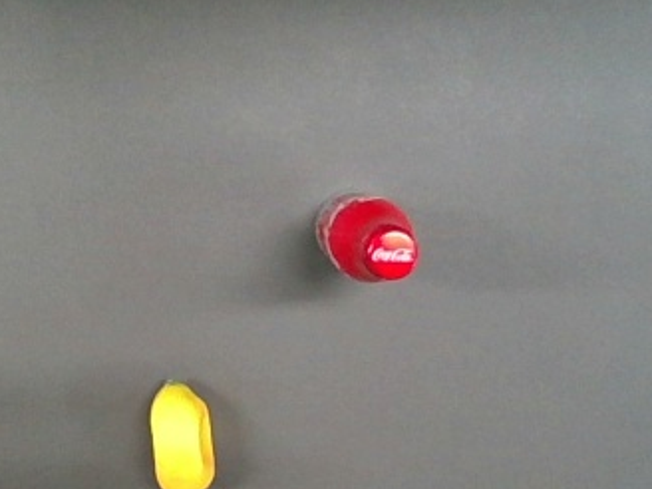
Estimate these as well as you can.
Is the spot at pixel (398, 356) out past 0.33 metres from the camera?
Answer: yes
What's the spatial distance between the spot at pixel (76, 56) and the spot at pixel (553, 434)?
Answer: around 0.455 metres
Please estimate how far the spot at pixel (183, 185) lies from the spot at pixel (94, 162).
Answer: around 0.065 metres
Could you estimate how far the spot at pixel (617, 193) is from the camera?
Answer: around 0.606 metres
